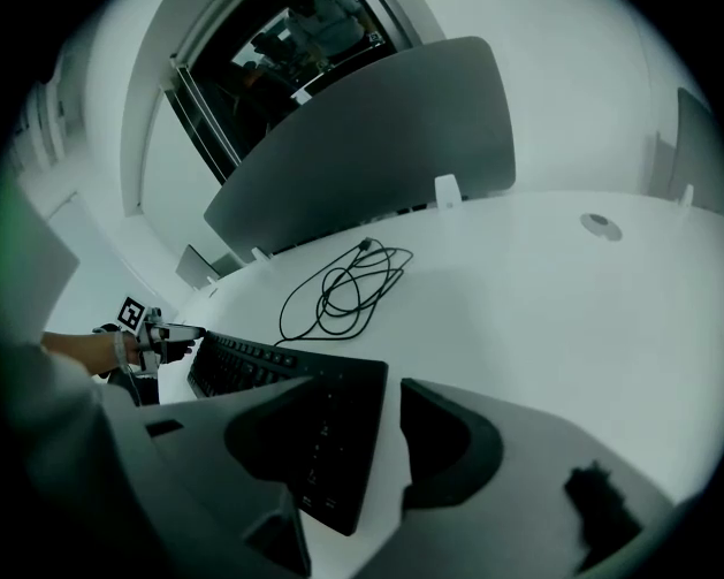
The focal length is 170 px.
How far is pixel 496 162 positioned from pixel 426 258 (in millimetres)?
196

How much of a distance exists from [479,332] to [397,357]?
0.073 metres

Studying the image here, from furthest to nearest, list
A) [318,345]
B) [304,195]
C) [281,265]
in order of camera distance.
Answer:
[281,265] > [304,195] > [318,345]

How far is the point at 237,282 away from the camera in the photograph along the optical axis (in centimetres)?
54.8

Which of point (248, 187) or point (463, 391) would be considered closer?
point (463, 391)

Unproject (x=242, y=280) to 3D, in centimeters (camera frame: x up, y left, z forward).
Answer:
(3.2, 41.4, 53.3)

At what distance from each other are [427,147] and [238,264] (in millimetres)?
1133

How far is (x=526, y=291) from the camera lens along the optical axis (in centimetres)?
12.3

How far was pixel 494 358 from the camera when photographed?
0.106 metres

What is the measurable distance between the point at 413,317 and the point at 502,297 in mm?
86

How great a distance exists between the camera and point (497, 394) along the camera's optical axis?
8.9cm

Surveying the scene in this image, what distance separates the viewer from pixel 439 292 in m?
0.169

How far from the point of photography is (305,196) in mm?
331

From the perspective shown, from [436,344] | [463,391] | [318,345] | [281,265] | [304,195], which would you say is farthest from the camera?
[281,265]

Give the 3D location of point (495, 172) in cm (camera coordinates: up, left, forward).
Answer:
(18.3, -20.6, 19.7)

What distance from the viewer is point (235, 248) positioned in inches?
21.06

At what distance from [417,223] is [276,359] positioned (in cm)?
28.5

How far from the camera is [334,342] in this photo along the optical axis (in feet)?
0.605

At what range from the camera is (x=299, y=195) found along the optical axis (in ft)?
1.088

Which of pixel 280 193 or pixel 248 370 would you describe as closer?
pixel 248 370

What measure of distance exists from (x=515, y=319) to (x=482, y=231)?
136mm

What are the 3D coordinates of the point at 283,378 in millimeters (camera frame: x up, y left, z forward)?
(-87, 77, 151)
